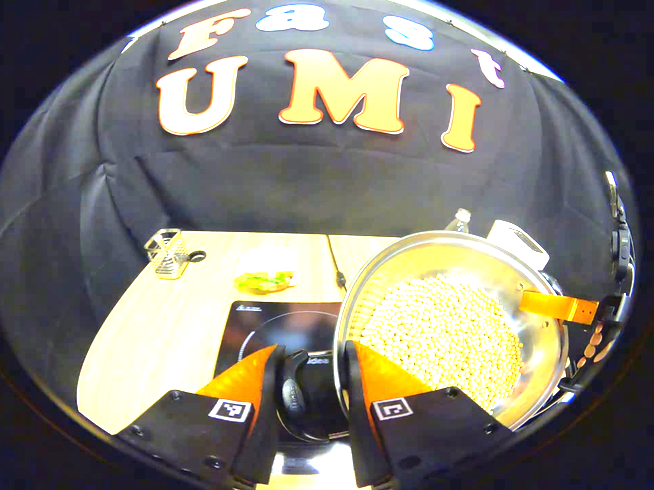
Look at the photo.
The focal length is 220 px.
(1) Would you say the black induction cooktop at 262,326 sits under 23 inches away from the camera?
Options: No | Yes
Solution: Yes
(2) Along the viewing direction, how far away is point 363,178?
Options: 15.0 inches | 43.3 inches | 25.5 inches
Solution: 25.5 inches
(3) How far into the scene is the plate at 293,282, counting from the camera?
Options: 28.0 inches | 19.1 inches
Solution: 19.1 inches
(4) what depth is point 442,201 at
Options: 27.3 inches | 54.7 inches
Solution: 27.3 inches
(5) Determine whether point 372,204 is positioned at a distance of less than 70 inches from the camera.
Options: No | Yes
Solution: Yes
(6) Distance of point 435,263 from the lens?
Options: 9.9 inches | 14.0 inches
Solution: 9.9 inches
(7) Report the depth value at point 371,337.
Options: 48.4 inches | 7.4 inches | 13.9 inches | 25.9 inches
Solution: 7.4 inches
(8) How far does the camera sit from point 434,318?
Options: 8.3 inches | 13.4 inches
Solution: 8.3 inches
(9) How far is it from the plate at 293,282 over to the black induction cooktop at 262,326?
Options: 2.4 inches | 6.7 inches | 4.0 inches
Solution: 6.7 inches
